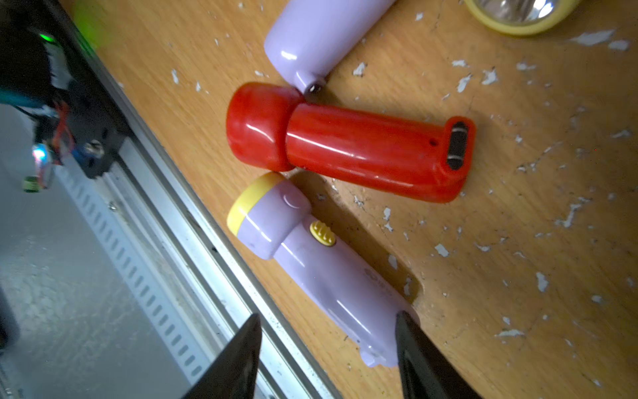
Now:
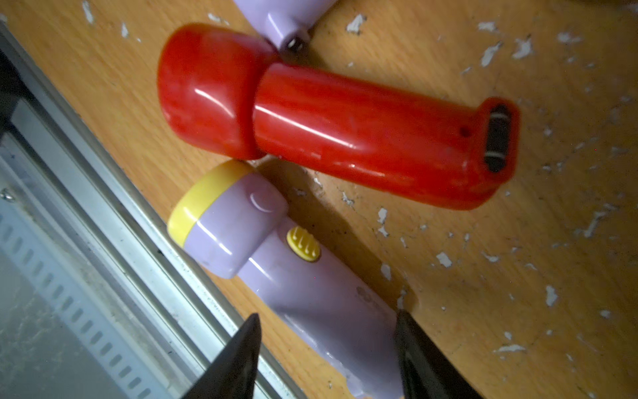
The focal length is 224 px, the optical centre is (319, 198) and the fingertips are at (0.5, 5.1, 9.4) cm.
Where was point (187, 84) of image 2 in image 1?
[244, 123]
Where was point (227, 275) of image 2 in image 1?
[266, 256]
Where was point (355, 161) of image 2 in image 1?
[356, 167]
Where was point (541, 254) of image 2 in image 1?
[527, 243]
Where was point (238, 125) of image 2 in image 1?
[276, 147]
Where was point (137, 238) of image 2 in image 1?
[198, 238]
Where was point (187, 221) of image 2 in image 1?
[240, 215]
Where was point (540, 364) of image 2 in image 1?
[541, 349]
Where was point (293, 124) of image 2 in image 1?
[313, 143]
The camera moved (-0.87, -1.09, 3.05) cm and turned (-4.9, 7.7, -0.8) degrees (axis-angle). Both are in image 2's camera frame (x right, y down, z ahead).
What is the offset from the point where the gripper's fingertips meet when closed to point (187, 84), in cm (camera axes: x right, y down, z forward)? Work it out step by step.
Same point in image 1: (244, 123)
Lens distortion: small
With the camera's turn undone = (244, 123) rotated by (4.9, -7.7, 0.8) degrees = (207, 94)
Parallax in x = 207 - 187 = 20 px
Pixels from centre = 207 - 319 = -112 px
Depth = (focal length · move right - pixels from centre · move ahead) / parallax = (224 · (-0.87) - (-112) · 3.05) / 20 = (-194.88 - (-341.6)) / 20 = 146.72 / 20 = 7.3 cm
Right of the camera ≈ -4.3 cm
Down from the camera ≈ -3.5 cm
From the fingertips = (right, down, depth) - fingertips = (-4.3, -3.5, 7.3) - (0.5, 5.1, 9.4) = (-4.8, -8.6, -2.1) cm
Would the fingertips close on that exact spot? no
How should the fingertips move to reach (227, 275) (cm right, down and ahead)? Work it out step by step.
Same point in image 1: (266, 256)
Lens distortion: small
With the camera's turn undone = (266, 256) rotated by (4.9, -7.7, 0.8) degrees = (234, 237)
Parallax in y = 237 - 275 = -38 px
Pixels from centre = 237 - 198 = 39 px
Depth = (focal length · move down - pixels from centre · move ahead) / parallax = (224 · (-1.09) - 39 · 3.05) / (-38) = (-244.16 - 118.95) / (-38) = -363.11 / (-38) = 9.6 cm
Right of the camera ≈ -3.9 cm
Down from the camera ≈ 3.0 cm
From the fingertips = (right, down, depth) - fingertips = (-3.9, 3.0, 9.6) - (0.5, 5.1, 9.4) = (-4.4, -2.1, 0.2) cm
Would the fingertips close on that exact spot? maybe
